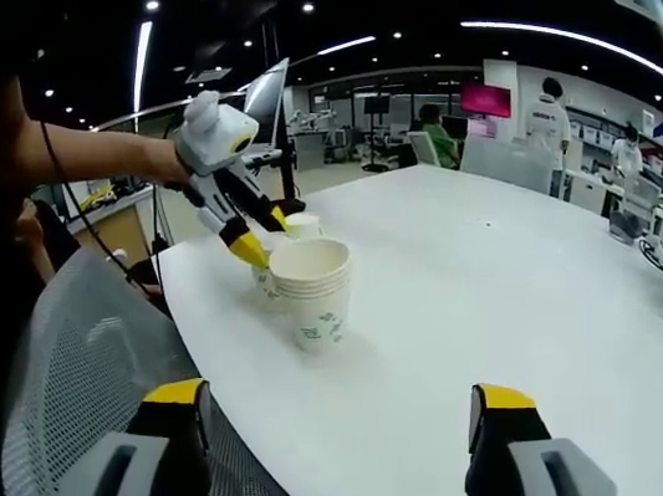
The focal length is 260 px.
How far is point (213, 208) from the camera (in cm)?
25.1
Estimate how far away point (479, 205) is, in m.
0.657
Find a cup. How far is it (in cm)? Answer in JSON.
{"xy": [321, 295], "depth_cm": 22.9}
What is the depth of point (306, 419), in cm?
19.8
